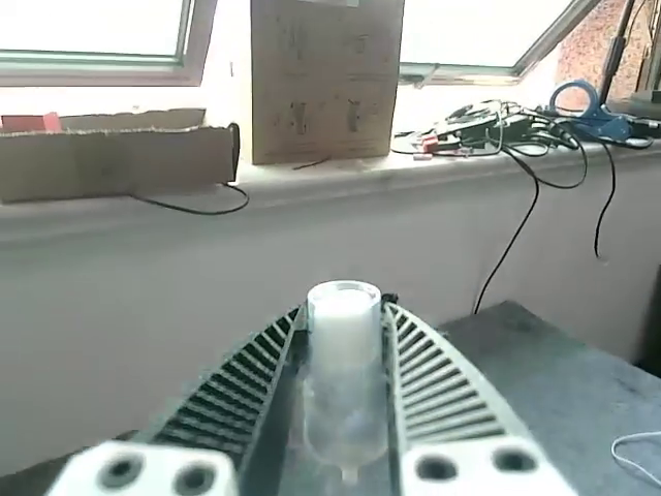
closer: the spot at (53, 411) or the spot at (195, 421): spot at (195, 421)
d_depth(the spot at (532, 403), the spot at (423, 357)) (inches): 17.6
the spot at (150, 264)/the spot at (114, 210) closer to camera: spot at (114, 210)
